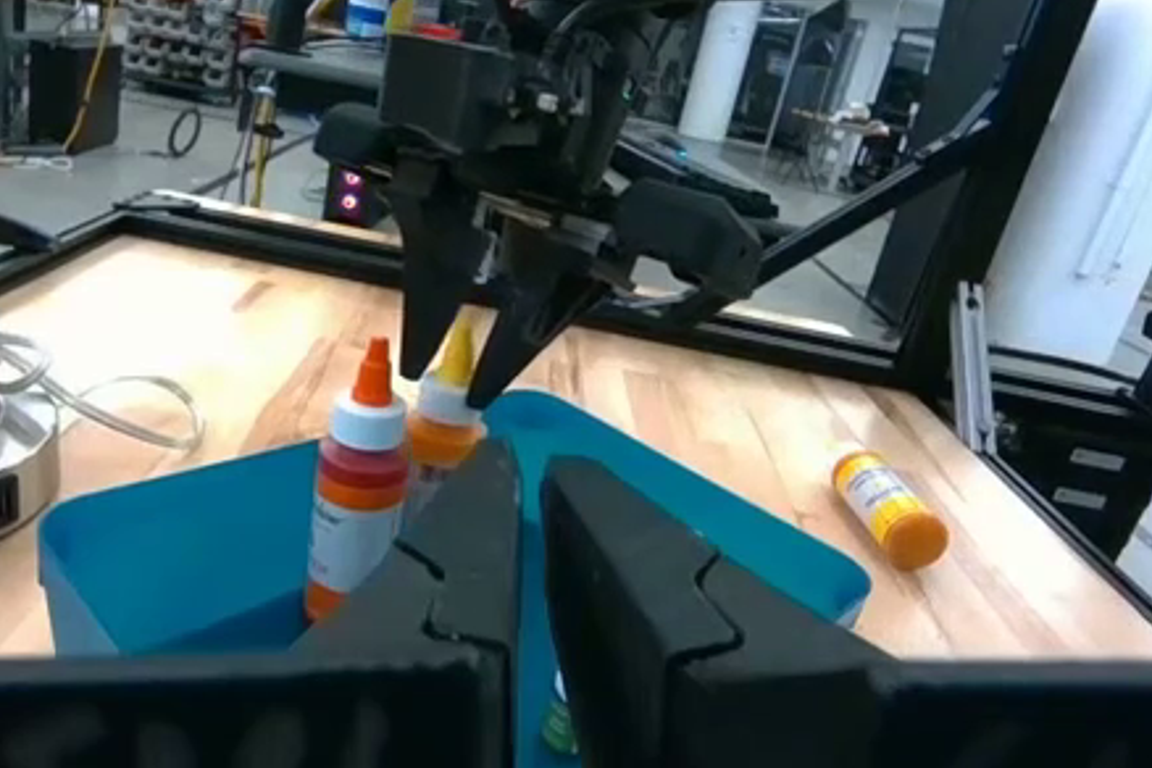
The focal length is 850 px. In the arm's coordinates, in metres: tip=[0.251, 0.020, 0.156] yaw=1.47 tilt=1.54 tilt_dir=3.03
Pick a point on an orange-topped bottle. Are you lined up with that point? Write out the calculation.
Orange-topped bottle: at (364, 458)
Where the gripper would land if lowered vertically: below the picture
Gap right in the picture ≈ -0.027 m
Gap up in the picture ≈ 0.190 m
Picture right, in the arm's axes = (cos(yaw), sin(yaw)) = (cos(1.47), sin(1.47)) = (0.101, 0.995)
Picture up, in the arm's axes = (-sin(yaw), cos(yaw)) = (-0.995, 0.101)
Move = gap right × picture right + gap up × picture up = -0.027 × (0.101, 0.995) + 0.190 × (-0.995, 0.101) = (-0.192, -0.008) m
Target = tip + move = (0.251, 0.020) + (-0.192, -0.008) = (0.059, 0.012) m
Length of the move = √((-0.192)² + (-0.008)²) = 0.192 m
Lined up (within 0.02 m)? 0.192 ≥ 0.02, so no
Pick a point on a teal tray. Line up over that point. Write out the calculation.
Teal tray: at (172, 551)
Where the gripper would land if lowered vertically: below the picture
Gap right in the picture ≈ -0.094 m
Gap up in the picture ≈ 0.178 m
Picture right, in the arm's axes = (cos(yaw), sin(yaw)) = (cos(1.47), sin(1.47)) = (0.101, 0.995)
Picture up, in the arm's axes = (-sin(yaw), cos(yaw)) = (-0.995, 0.101)
Move = gap right × picture right + gap up × picture up = -0.094 × (0.101, 0.995) + 0.178 × (-0.995, 0.101) = (-0.187, -0.076) m
Target = tip + move = (0.251, 0.020) + (-0.187, -0.076) = (0.064, -0.056) m
Length of the move = √((-0.187)² + (-0.076)²) = 0.202 m
Lined up before the move (within 0.02 m)? 0.202 ≥ 0.02, so no
